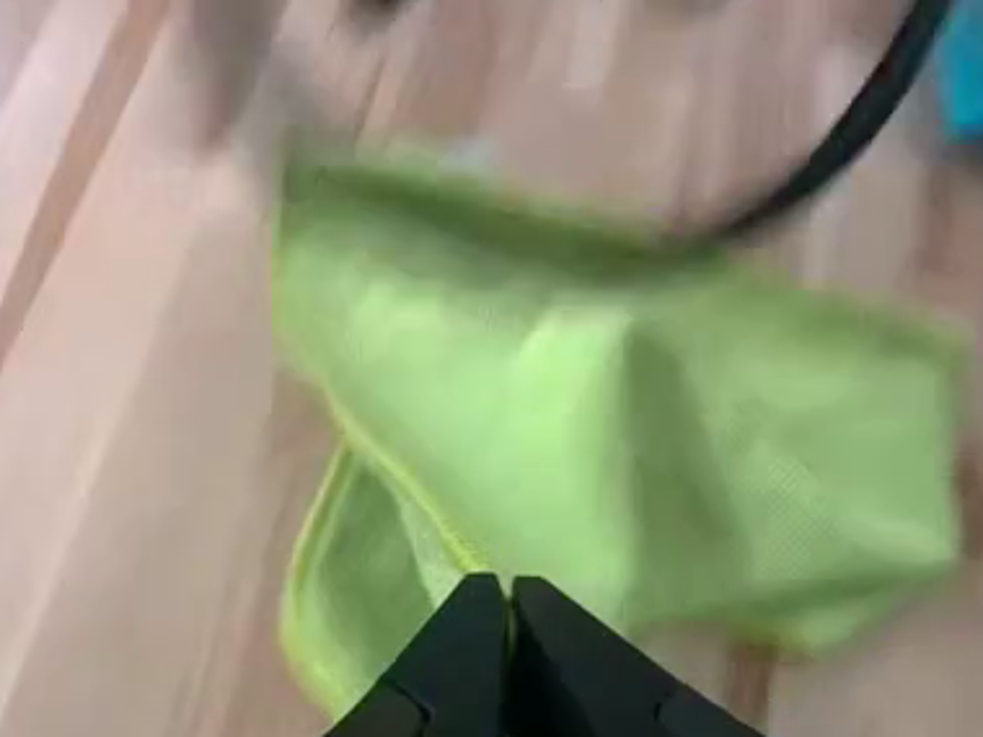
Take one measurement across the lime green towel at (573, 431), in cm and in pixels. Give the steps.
Actual size ≈ 20.3 cm
Edge pixels: (345, 437), (953, 423)
Size in pixels = √((953 − 345)² + (437 − 423)²) = 608 px
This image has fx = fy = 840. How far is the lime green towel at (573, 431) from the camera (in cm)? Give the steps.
Distance = focal length × actual size / size in pixels = 840 × 20.3 / 608 = 28.0 cm
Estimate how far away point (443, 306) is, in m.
0.273
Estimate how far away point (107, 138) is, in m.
0.309
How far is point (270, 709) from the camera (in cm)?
25.0
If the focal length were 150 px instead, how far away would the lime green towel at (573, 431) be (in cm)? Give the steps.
Distance = focal length × actual size / size in pixels = 150 × 20.3 / 608 = 5.0 cm
